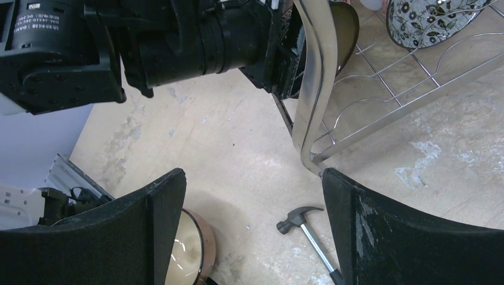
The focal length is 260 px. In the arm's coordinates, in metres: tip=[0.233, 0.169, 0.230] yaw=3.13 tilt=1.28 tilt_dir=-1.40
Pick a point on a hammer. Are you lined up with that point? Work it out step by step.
Hammer: pixel (296, 221)
Spot straight below the gripper: (342, 207)
Offset right in the picture ≈ -0.056 m
Offset up in the picture ≈ -0.016 m
Picture right, in the arm's axes = (cos(yaw), sin(yaw)) = (cos(3.13), sin(3.13)) = (-1.000, 0.012)
Picture up, in the arm's axes = (-sin(yaw), cos(yaw)) = (-0.012, -1.000)
Move = offset right × picture right + offset up × picture up = -0.056 × (-1.000, 0.012) + (-0.016) × (-0.012, -1.000) = (0.056, 0.015) m
Target = tip + move = (0.233, 0.169) + (0.056, 0.015) = (0.289, 0.184) m
Length of the move = √(0.056² + 0.015²) = 0.058 m
Lined up (within 0.02 m)? 0.058 ≥ 0.02, so no
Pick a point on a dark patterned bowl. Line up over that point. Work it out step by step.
Dark patterned bowl: pixel (424, 21)
Spot straight below the gripper: (342, 207)
Offset right in the picture ≈ 0.125 m
Offset up in the picture ≈ 0.191 m
Picture right, in the arm's axes = (cos(yaw), sin(yaw)) = (cos(3.13), sin(3.13)) = (-1.000, 0.012)
Picture up, in the arm's axes = (-sin(yaw), cos(yaw)) = (-0.012, -1.000)
Move = offset right × picture right + offset up × picture up = 0.125 × (-1.000, 0.012) + 0.191 × (-0.012, -1.000) = (-0.127, -0.190) m
Target = tip + move = (0.233, 0.169) + (-0.127, -0.190) = (0.106, -0.021) m
Length of the move = √((-0.127)² + (-0.190)²) = 0.229 m
Lined up already (within 0.02 m)? 0.229 ≥ 0.02, so no
